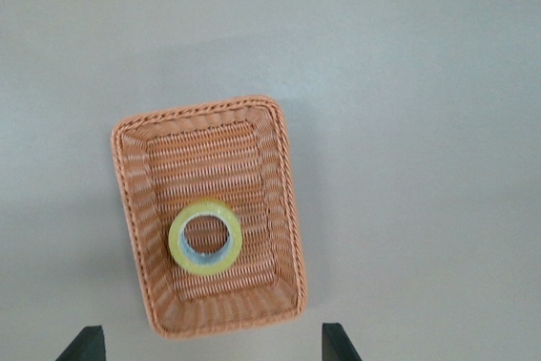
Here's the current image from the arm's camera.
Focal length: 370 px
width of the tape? 11.4 cm
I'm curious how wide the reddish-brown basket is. 24.3 cm
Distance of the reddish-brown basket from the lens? 56.7 cm
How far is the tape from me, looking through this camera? 57.3 cm
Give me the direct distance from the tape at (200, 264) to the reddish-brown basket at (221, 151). 17.7 cm
